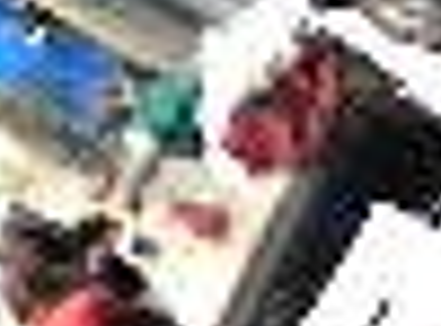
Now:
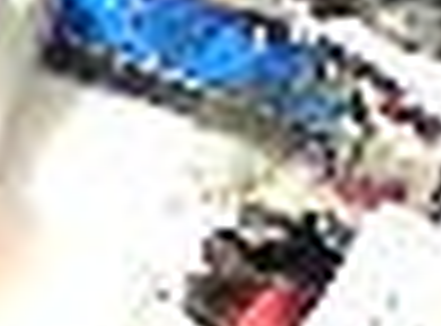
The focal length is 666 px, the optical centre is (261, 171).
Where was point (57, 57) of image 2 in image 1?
out of view
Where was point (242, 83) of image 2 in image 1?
[21, 78]
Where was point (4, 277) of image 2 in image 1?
out of view
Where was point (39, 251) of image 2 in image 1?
out of view
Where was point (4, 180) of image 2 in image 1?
out of view
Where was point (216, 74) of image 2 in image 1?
out of view
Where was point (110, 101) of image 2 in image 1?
out of view
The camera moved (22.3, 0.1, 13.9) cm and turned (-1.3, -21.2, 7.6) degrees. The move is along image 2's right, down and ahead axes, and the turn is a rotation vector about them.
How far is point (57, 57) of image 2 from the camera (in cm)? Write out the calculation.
Same point in image 1: out of view, so can't triangulate
Depth by eye ≈ 631.1 cm
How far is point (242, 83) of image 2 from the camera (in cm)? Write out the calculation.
Same point in image 1: (21, 78)
Lens distortion: too large to triangulate
Depth by eye ≈ 609.0 cm
